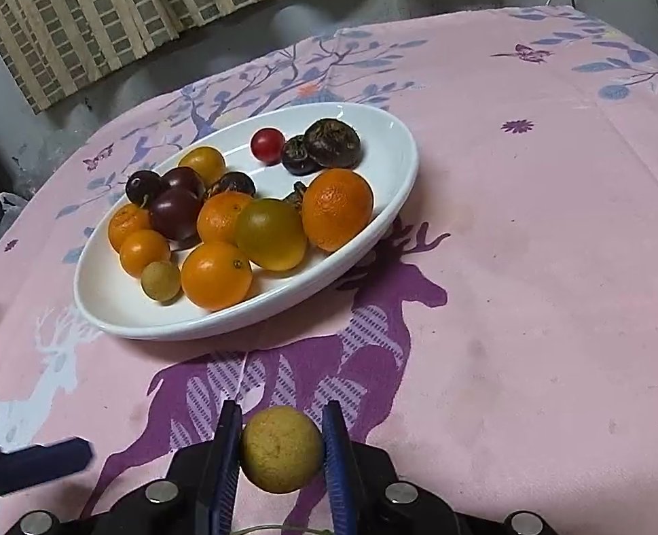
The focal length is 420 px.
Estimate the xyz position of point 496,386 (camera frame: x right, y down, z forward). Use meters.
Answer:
(0.069, 0.046, 0.156)

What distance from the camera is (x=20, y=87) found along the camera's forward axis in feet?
3.318

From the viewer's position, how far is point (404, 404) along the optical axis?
0.164 metres

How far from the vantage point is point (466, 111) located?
331mm

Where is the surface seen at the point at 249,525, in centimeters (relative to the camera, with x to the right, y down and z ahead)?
(-3.0, 10.3, 14.3)

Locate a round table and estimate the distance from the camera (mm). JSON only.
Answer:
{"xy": [585, 267], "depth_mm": 181}

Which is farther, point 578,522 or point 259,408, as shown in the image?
point 259,408

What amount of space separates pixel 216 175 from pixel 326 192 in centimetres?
16.3

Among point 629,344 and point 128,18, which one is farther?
point 128,18

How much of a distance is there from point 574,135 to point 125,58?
106.0cm

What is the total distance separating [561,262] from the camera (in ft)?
0.617

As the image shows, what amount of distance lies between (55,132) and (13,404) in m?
1.354

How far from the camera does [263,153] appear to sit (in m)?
0.339

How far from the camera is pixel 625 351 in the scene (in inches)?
5.67

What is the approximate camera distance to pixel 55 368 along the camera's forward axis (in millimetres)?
249

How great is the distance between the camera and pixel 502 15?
510mm

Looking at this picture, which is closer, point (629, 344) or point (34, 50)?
point (629, 344)

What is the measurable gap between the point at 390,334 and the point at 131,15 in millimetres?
1023
